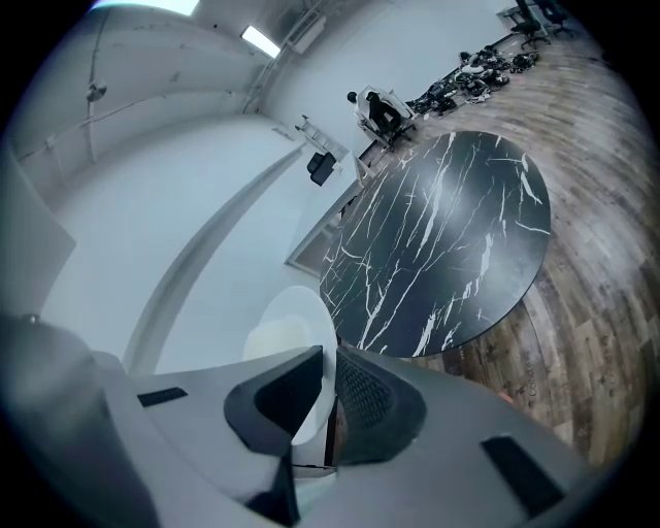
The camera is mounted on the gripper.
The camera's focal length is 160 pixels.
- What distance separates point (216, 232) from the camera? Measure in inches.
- 44.9 inches
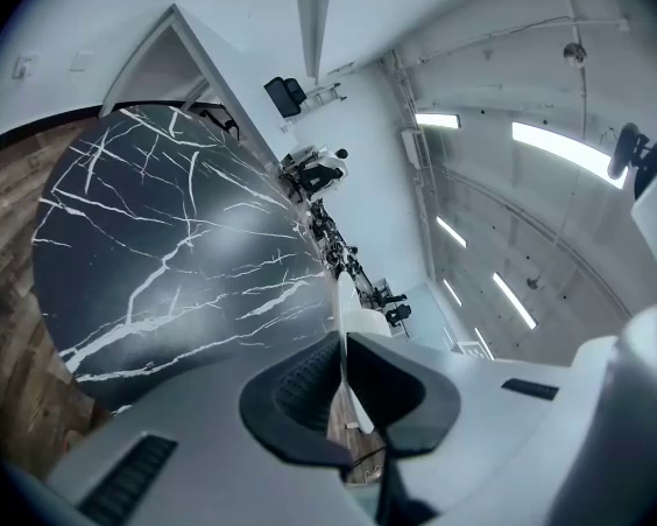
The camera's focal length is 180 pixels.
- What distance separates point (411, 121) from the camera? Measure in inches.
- 121.1 inches
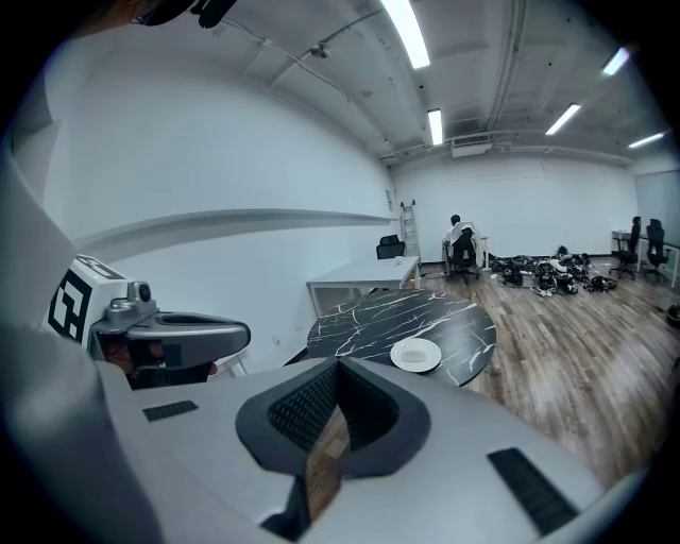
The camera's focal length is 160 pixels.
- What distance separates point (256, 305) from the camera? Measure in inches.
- 48.3 inches
